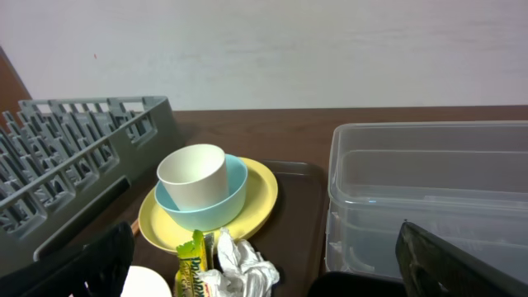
To grasp the white cup, the jaws have to slide left.
From the hand's current position, the light blue bowl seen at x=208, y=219 is to the left.
Depth-wise, along the approach, the light blue bowl lies in front of the fingers by 0.171 m.
